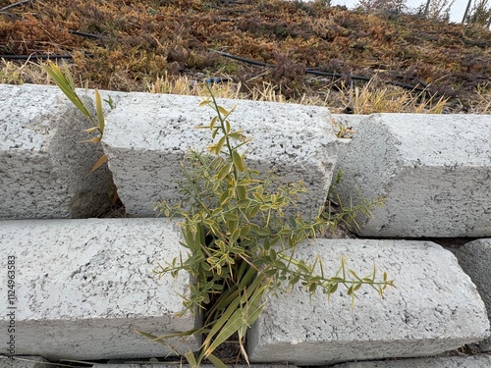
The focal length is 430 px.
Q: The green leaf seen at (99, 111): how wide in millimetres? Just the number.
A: 12
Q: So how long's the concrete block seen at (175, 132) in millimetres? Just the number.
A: 373
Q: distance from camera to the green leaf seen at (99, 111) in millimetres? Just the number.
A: 732
